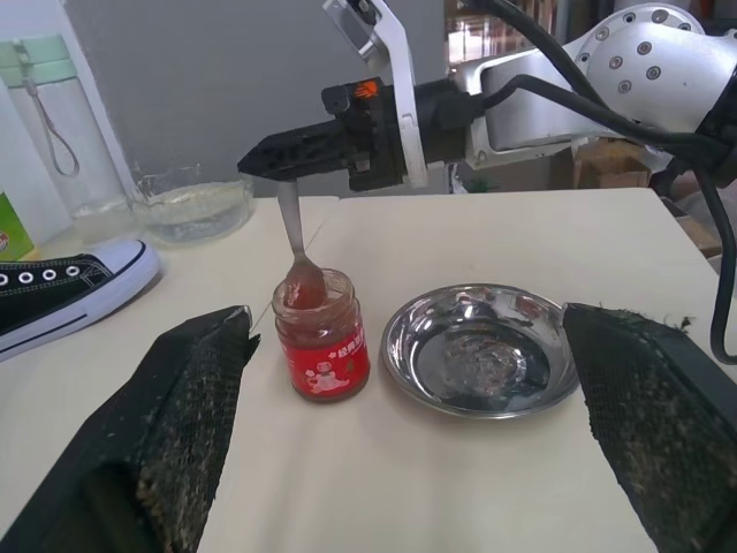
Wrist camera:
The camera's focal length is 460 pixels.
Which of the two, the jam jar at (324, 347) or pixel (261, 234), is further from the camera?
Pixel (261, 234).
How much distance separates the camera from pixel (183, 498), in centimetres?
Approximately 6.5 centimetres.
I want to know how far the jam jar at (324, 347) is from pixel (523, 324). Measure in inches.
Approximately 6.1 inches.
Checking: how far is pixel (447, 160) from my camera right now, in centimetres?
Approximately 25.2 centimetres.
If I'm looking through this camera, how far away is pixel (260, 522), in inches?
Approximately 9.8 inches.
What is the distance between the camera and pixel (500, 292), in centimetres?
Approximately 36.4 centimetres.
